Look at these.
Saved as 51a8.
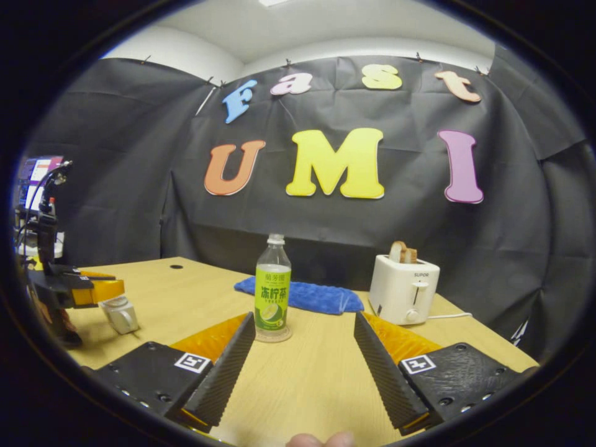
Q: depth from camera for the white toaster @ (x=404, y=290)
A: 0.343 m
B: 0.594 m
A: A
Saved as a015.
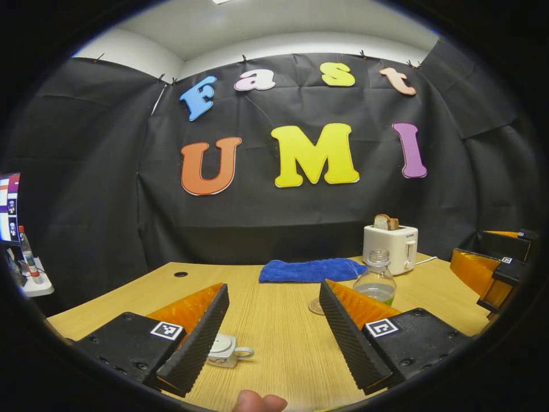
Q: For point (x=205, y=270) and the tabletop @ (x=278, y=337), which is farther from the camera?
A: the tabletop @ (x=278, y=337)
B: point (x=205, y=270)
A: B
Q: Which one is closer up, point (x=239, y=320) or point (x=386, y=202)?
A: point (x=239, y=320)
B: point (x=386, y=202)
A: A
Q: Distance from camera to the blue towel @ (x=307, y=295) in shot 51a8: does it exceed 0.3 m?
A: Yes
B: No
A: A
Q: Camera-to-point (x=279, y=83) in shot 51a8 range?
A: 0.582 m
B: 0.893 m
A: B
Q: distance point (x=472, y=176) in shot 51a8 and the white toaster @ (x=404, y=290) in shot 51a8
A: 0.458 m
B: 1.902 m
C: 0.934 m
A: A
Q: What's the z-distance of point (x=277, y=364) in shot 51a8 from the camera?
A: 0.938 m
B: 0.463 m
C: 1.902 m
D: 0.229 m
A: D
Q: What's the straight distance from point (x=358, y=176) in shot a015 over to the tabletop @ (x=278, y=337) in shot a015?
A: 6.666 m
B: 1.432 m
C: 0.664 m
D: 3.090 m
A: C
